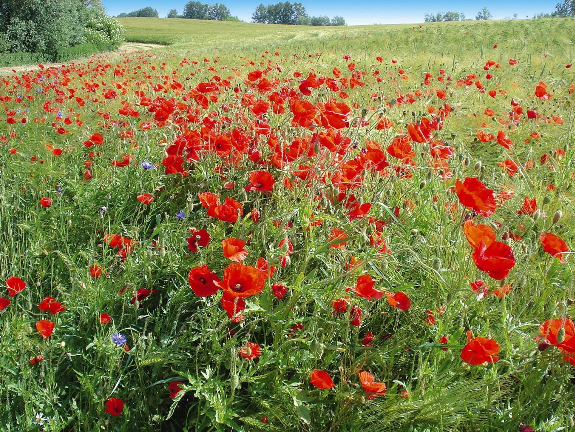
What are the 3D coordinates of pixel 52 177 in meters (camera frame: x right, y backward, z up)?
(-1.61, -2.59, 0.26)

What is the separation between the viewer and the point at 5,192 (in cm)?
251

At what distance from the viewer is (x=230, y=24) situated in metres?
55.4

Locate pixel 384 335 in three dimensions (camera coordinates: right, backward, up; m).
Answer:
(0.41, -1.55, -0.50)

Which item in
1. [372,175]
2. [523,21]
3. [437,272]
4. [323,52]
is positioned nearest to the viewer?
[437,272]

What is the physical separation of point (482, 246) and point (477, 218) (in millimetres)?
934

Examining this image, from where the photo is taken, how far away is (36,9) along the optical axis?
20.9 meters

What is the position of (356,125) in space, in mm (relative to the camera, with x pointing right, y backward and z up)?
(545, -2954, 716)

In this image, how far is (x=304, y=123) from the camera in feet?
5.72

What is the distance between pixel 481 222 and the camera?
2012mm

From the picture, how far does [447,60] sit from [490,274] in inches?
338

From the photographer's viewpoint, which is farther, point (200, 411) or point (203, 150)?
point (203, 150)

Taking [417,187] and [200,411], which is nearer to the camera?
[200,411]

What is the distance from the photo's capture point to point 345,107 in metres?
1.72

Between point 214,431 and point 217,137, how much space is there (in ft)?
4.55

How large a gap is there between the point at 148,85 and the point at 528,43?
467 inches

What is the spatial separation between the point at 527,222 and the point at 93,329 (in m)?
2.29

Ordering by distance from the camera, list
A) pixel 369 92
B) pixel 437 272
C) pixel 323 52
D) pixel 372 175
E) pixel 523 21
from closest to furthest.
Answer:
pixel 437 272 → pixel 372 175 → pixel 369 92 → pixel 323 52 → pixel 523 21

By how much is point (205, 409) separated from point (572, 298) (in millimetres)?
1385

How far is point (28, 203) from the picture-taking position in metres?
2.42

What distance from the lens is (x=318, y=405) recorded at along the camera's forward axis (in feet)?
4.21

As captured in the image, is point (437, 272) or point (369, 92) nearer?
point (437, 272)

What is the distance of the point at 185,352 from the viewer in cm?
135
